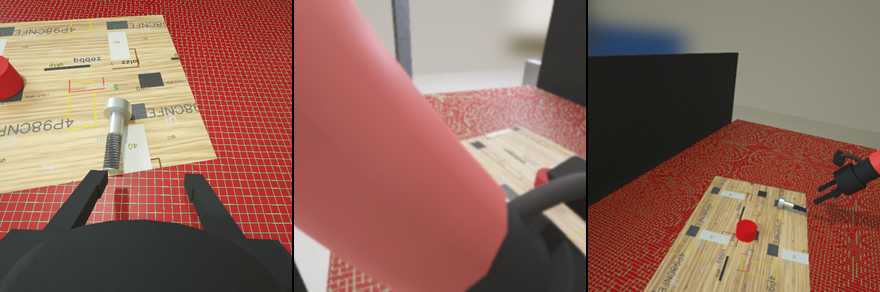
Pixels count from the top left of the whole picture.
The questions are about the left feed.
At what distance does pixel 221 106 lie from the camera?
25.0cm

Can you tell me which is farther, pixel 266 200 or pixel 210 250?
pixel 266 200

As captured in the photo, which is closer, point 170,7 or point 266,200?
point 266,200

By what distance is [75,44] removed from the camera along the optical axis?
0.298 meters

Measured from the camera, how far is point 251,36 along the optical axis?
1.088ft

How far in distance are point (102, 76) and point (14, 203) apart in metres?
0.220

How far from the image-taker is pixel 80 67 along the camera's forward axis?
27.3 cm

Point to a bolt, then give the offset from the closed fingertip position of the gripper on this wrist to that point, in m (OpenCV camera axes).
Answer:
(115, 131), offset (-0.038, -0.046, 0.053)

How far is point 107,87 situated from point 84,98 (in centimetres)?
4.3

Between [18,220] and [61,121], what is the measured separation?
133 millimetres

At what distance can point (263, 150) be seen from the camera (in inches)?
8.69

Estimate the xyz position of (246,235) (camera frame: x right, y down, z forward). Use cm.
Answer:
(11.4, 10.2, 17.6)

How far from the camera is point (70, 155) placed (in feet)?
0.674

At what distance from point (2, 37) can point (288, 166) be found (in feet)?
1.761

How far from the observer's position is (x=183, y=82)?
0.879ft

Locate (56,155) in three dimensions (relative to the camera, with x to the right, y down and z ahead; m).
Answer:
(-0.119, 0.012, 0.205)

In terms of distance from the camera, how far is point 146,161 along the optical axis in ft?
0.677

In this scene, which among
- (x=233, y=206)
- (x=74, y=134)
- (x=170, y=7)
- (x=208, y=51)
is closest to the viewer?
(x=233, y=206)
